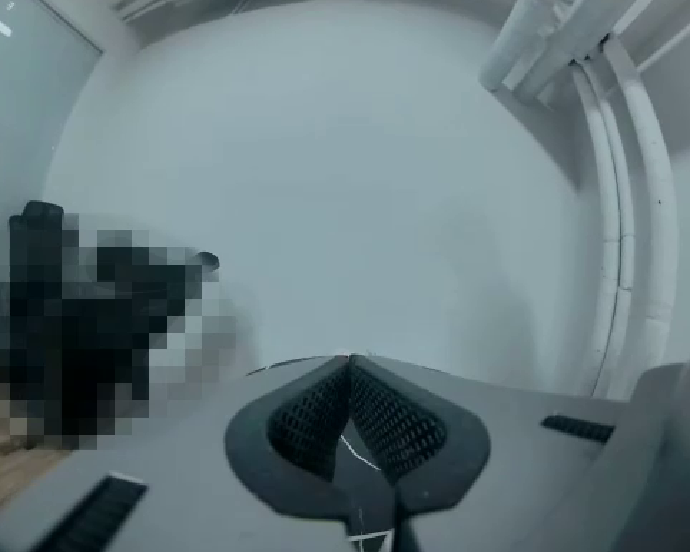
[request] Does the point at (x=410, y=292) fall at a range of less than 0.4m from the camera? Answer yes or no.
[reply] No.
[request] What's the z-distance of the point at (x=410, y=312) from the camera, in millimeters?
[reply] Roughly 793mm.
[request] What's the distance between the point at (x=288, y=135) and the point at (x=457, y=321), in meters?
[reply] ~1.049m
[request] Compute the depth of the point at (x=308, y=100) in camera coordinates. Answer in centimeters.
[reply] It's about 79.7cm away.
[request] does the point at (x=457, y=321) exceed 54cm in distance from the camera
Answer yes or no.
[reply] Yes.
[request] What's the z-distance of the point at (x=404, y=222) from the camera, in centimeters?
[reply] Roughly 78.6cm from the viewpoint.
